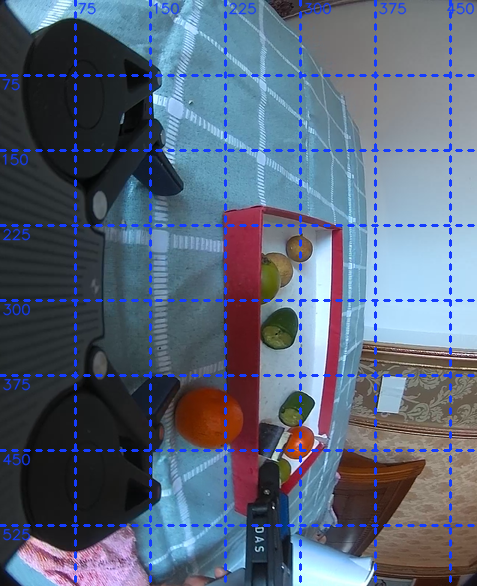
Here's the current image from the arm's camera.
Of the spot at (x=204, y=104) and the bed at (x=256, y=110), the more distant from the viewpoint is the bed at (x=256, y=110).
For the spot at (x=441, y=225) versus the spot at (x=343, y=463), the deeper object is the spot at (x=343, y=463).
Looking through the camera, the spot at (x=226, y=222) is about 7.4 in away.
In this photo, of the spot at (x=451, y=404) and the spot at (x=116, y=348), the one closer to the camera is the spot at (x=116, y=348).
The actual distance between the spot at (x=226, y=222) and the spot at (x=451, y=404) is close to 39.6 in.
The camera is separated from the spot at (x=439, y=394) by 27.9 in.
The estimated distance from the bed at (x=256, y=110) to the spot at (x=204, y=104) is 2.9 in.
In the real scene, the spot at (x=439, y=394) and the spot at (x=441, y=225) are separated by 22.2 in, point to point.
